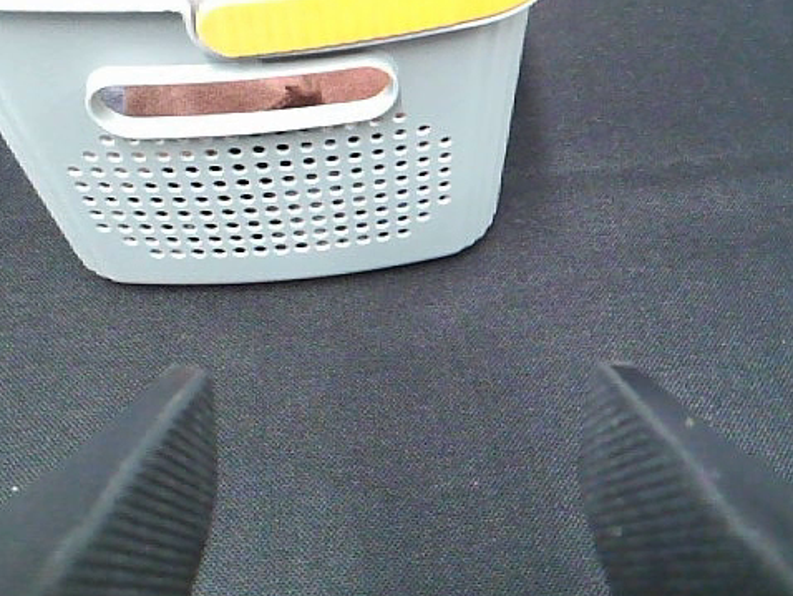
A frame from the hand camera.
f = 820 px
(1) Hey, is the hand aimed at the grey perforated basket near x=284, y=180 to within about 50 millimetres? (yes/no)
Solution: No.
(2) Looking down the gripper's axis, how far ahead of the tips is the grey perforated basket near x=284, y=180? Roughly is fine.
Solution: About 248 millimetres.
